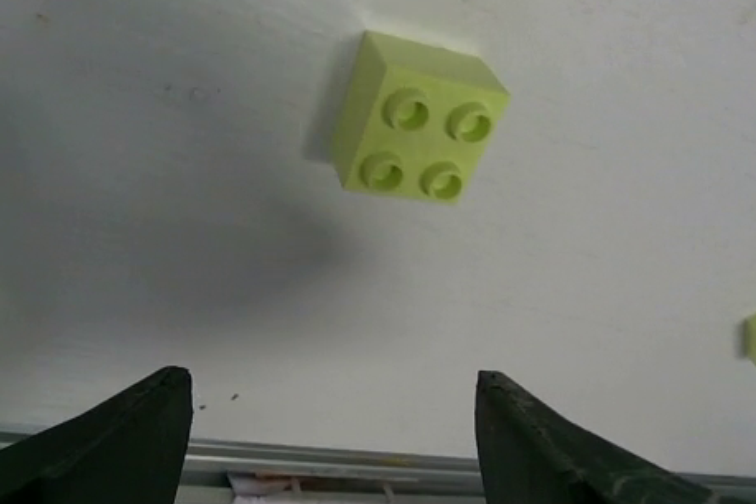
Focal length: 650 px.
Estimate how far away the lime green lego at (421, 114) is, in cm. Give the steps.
Physical size: about 3.5 cm
Edge pixels: (401, 197), (438, 48)
Apparent size = sqrt((438 - 401)^2 + (197 - 48)^2) = 154 px
Depth = focal length * physical size / apparent size = 650 * 3.5 / 154 = 14.8 cm
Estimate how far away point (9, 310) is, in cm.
17.9
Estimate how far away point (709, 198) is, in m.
0.21
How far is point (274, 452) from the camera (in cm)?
26.2
